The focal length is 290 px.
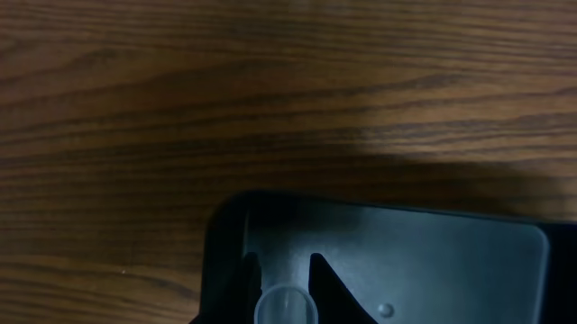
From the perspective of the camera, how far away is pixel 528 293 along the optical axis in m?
0.157

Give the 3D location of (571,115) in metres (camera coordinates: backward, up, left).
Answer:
(-0.159, 0.026, -0.158)

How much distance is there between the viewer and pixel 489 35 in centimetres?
16.0

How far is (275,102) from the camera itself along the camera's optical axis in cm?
16.2

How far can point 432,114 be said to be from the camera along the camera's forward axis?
161mm

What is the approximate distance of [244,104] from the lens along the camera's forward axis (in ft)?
0.534

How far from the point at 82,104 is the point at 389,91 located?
0.571ft

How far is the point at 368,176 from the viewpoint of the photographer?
0.162m

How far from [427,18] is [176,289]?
0.685 feet

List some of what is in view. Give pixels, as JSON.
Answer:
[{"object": "clear test tube", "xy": [287, 309]}]

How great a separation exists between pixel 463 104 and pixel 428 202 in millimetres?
57

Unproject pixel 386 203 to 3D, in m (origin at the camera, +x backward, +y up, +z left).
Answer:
(-0.161, -0.023, -0.057)

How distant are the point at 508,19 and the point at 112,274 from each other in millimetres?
265

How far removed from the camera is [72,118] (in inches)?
6.55

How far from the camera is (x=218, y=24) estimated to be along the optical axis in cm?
16.3
